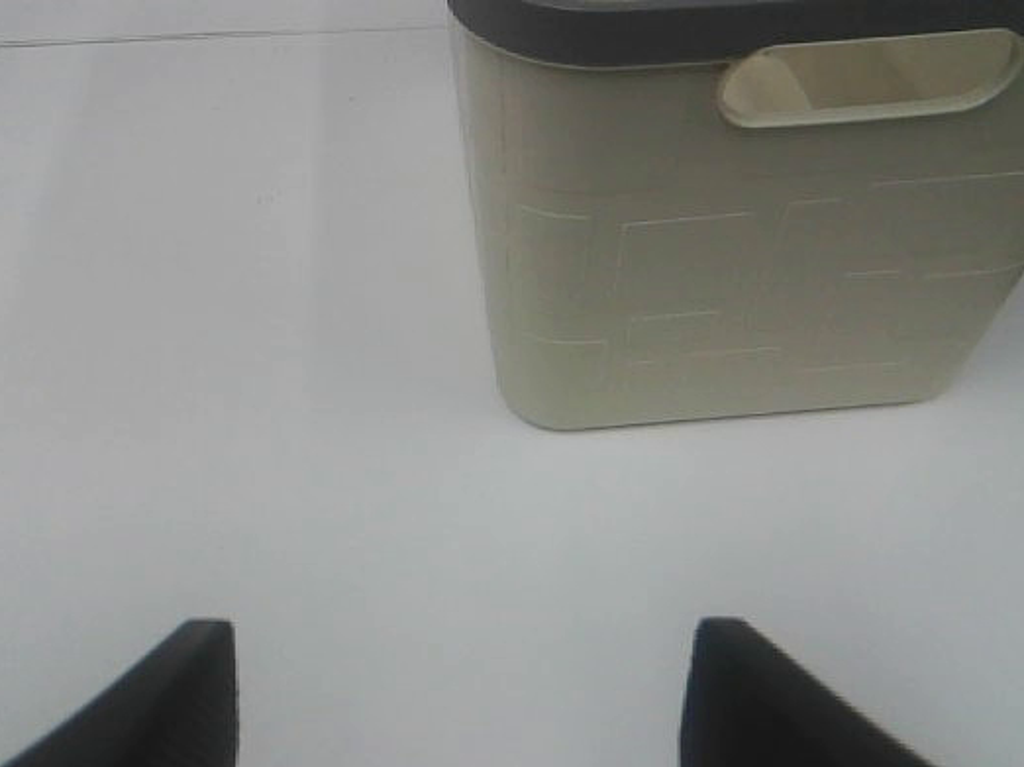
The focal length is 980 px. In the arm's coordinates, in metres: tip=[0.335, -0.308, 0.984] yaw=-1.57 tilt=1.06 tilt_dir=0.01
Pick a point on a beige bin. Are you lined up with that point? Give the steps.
Beige bin: pixel (756, 255)
Going straight down, the gripper lands: below the picture
Offset right in the picture ≈ 0.109 m
Offset up in the picture ≈ 0.222 m
Picture right, in the arm's axes = (cos(yaw), sin(yaw)) = (cos(-1.57), sin(-1.57)) = (0.001, -1.000)
Picture up, in the arm's axes = (-sin(yaw), cos(yaw)) = (1.000, 0.001)
Move = offset right × picture right + offset up × picture up = 0.109 × (0.001, -1.000) + 0.222 × (1.000, 0.001) = (0.222, -0.109) m
New position = tip + move = (0.335, -0.308) + (0.222, -0.109) = (0.557, -0.417) m
Distance to move = √(0.222² + (-0.109)²) = 0.247 m
Lined up (within 0.02 m)? 0.247 ≥ 0.02, so no
